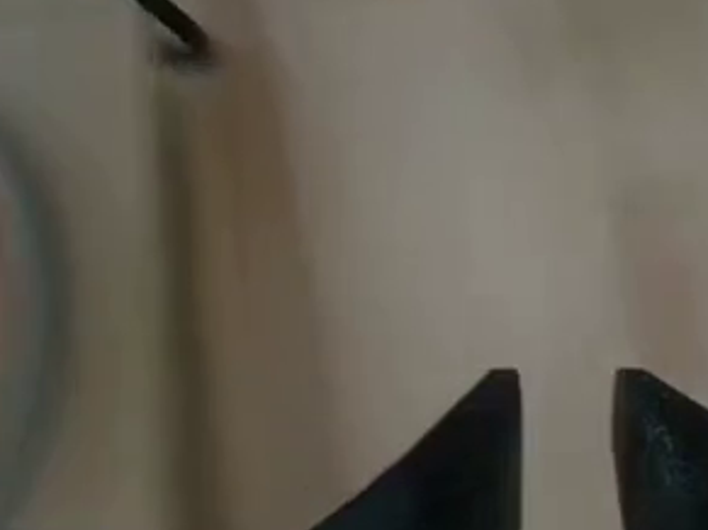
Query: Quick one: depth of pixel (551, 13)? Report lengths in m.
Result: 0.269 meters.
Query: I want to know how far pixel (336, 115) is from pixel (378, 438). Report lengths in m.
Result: 0.112 meters.
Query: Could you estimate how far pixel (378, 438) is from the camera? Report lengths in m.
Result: 0.261 meters.
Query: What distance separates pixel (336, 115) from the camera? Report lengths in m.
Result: 0.283 meters.
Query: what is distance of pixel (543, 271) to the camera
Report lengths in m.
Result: 0.255 meters.
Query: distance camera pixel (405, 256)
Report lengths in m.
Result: 0.268 meters.
